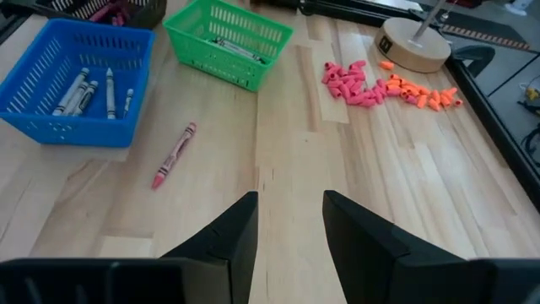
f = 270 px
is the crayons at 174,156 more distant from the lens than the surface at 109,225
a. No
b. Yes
b
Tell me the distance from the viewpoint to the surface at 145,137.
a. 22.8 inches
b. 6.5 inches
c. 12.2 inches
c
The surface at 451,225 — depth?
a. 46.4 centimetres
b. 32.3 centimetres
b
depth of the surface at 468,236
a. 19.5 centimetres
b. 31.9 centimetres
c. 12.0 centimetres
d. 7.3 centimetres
b
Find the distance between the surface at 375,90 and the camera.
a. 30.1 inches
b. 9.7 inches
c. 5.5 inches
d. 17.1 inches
d
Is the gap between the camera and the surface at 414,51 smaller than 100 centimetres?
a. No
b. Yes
b
